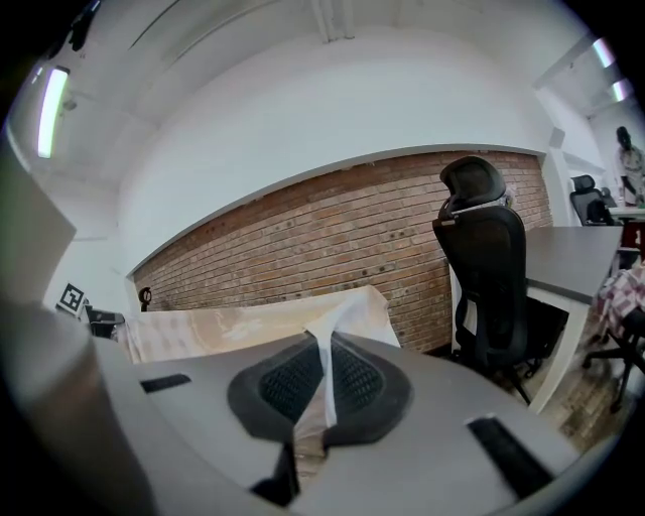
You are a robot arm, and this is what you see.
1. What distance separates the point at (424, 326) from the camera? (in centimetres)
~85.3cm
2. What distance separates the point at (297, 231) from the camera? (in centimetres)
~91.6cm
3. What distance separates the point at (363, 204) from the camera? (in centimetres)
~82.1cm
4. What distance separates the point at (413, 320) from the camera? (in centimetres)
~86.2cm
